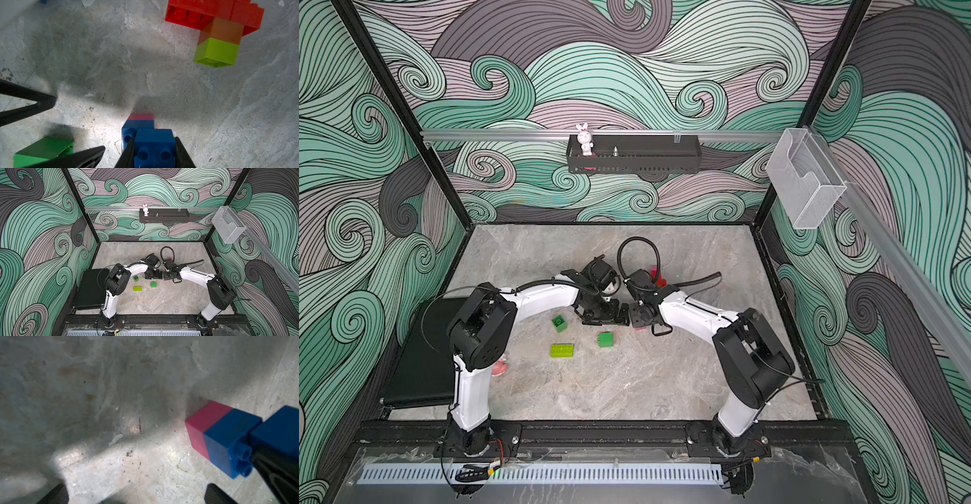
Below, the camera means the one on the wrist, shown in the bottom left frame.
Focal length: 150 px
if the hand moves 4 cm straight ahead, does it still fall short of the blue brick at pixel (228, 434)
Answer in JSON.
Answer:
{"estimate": false}
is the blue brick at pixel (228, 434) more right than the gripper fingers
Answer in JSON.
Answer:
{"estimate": true}
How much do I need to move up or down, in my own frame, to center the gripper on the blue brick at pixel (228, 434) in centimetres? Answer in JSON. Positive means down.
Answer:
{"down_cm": -2.6}
